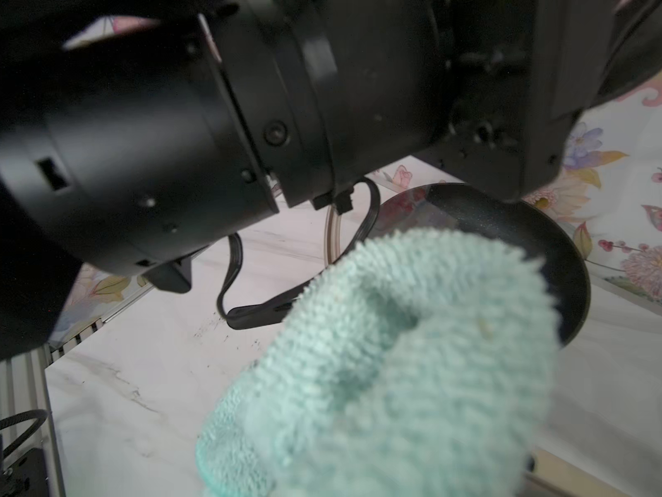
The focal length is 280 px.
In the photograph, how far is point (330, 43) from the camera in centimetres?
6.2

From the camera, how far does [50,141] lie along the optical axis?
56 millimetres

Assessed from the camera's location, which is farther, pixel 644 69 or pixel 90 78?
pixel 644 69

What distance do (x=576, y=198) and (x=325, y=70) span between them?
1.737 feet

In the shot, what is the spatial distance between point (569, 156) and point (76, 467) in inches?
31.98

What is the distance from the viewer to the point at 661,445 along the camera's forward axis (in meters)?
0.31

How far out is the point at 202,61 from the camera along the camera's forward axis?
60mm

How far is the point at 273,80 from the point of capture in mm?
62

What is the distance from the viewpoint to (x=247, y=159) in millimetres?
65

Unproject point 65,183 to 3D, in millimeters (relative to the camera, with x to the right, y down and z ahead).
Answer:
(-54, -12, 58)

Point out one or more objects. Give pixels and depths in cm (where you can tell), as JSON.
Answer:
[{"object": "cloth", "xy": [400, 365]}, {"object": "pan", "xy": [564, 266], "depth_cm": 37.8}]

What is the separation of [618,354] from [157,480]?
62.8 cm

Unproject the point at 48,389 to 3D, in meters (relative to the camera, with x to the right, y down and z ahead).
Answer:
(-0.465, 0.216, 0.476)

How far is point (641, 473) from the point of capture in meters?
0.30

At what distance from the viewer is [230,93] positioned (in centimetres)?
6.2

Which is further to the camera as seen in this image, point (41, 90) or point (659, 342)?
point (659, 342)

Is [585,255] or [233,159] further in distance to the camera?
[585,255]

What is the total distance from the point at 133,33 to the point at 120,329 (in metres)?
0.61
